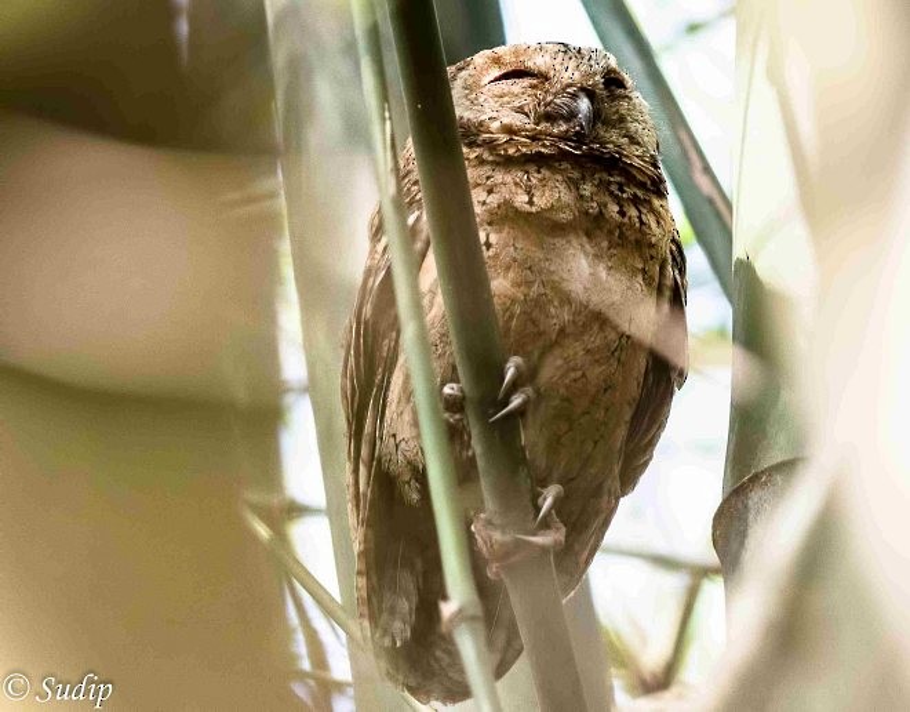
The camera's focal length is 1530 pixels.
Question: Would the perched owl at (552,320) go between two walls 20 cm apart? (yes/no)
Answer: yes

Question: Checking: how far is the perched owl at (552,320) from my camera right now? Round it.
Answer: about 47 cm

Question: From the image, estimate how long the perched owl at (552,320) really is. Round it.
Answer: about 21 cm

